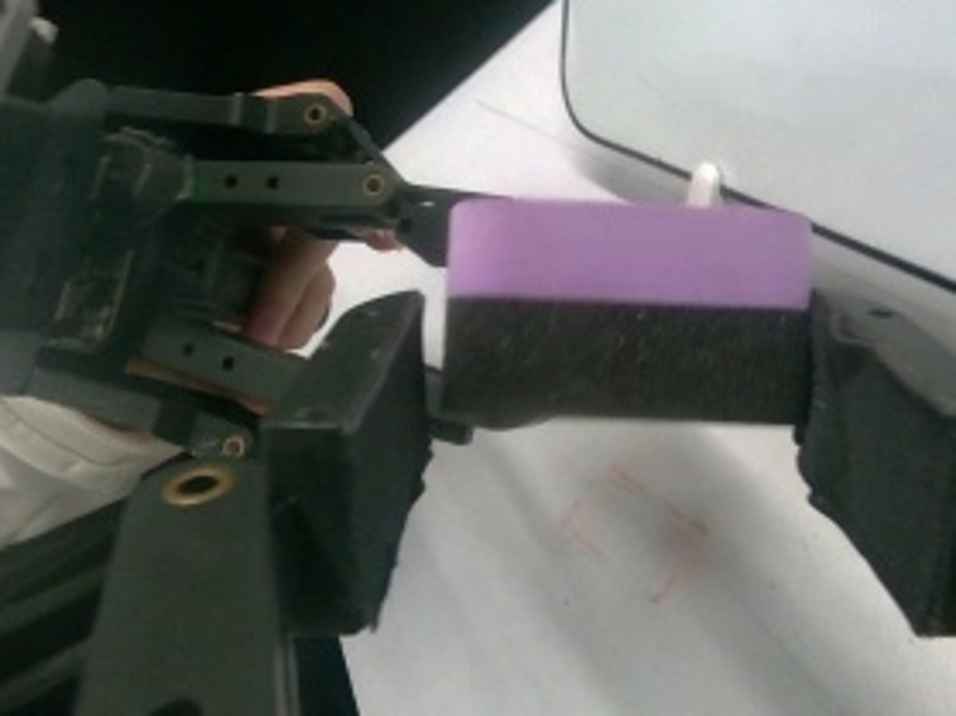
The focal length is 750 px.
### Quick check: width of the eraser? A rough figure will do. Tell me briefly.
The estimated width of the eraser is 3 centimeters.

### So how long's the eraser? A rough figure will do. Tell me briefly.
The physical length of the eraser comes to roughly 5 centimeters.

### How much distance separates the camera from the eraser? A rough figure will do. Tell me briefly.
The camera sees the eraser at a depth of 9 centimeters.

